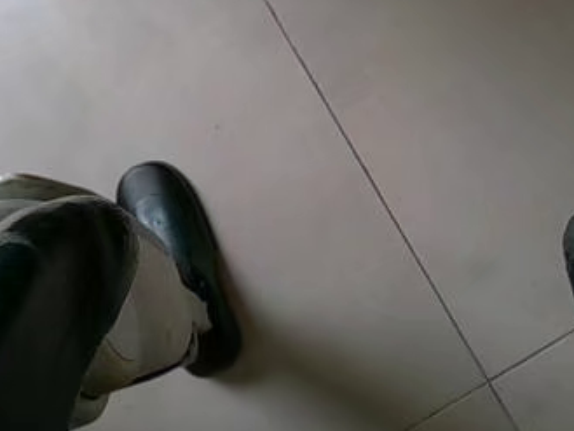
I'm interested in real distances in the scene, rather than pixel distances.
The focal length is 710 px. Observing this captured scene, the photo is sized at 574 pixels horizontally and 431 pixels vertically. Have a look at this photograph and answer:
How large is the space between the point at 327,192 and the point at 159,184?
148 mm

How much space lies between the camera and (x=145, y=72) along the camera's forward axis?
62.1 cm

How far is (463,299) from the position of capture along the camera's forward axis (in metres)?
0.640

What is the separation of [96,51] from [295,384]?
34.8 cm

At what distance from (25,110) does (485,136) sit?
41.2cm

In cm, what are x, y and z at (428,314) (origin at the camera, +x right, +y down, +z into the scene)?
(12.7, 8.9, 64.3)

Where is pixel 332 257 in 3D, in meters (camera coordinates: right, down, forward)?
(0.041, 0.037, 0.638)

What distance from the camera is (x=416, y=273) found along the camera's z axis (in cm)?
63.8

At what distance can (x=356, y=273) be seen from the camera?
0.639 metres

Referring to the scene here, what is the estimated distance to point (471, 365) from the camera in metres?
0.650

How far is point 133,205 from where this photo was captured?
62.1cm

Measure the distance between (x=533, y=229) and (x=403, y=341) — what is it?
0.501 ft

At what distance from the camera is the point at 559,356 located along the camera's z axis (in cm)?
64.5

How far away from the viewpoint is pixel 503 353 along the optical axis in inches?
25.40

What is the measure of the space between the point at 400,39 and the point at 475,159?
0.412ft

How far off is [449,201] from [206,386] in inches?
10.76

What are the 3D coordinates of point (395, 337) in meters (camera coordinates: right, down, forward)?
(0.098, 0.109, 0.646)

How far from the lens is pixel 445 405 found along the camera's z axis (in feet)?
2.140
